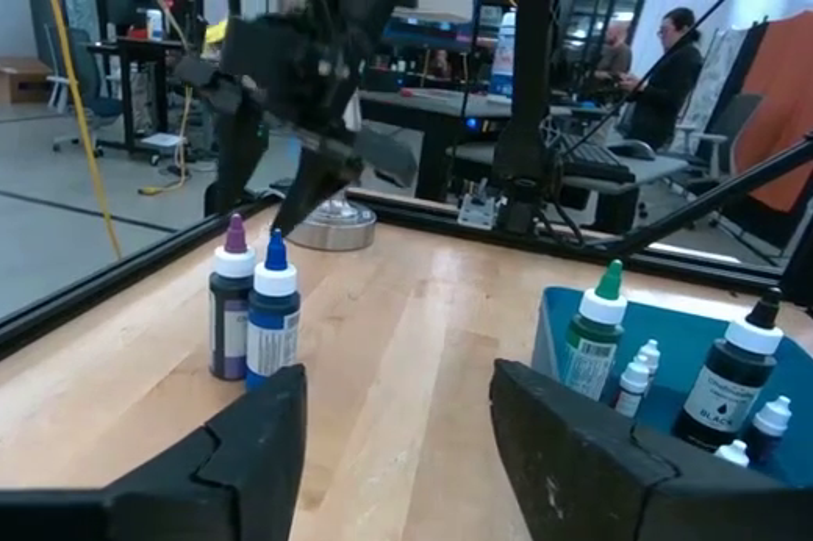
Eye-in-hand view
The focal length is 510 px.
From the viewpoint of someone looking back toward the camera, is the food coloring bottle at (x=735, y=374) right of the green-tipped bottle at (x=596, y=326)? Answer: No
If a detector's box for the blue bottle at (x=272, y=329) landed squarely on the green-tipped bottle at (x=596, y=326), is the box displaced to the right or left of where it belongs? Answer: Right
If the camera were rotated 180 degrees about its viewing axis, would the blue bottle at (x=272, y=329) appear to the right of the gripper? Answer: Yes
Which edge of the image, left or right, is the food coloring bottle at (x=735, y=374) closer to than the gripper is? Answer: Right
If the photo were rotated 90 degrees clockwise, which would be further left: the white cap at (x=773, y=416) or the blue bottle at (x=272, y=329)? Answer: The white cap
